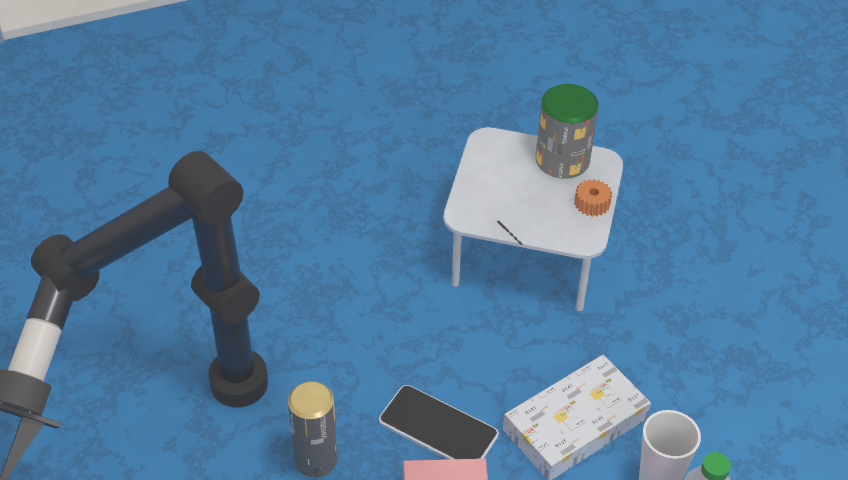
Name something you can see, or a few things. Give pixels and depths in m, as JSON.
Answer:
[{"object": "can", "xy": [566, 130], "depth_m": 1.733}, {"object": "phone", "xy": [437, 425], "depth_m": 1.684}]

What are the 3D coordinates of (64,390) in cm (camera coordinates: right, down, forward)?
(-45.8, 19.2, 172.1)

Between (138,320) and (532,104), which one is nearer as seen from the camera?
(138,320)

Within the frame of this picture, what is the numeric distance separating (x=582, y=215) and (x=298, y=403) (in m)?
0.464

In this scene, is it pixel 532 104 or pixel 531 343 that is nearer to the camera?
pixel 531 343

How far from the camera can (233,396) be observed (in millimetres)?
1685

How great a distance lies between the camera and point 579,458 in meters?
1.653

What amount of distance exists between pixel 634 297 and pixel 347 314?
0.391 m

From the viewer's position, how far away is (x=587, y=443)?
163.8 cm

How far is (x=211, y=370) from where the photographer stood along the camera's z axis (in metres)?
1.702

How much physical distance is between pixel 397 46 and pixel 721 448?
0.864 meters

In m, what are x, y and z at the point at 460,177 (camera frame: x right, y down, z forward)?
(0.049, -0.083, 1.803)

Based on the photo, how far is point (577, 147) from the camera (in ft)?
5.767

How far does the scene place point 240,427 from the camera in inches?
66.45

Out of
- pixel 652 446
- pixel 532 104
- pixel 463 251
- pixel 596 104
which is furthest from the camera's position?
pixel 532 104

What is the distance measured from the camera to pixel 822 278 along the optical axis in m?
1.864

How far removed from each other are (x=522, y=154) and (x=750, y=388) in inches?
16.97

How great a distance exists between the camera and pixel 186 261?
6.129ft
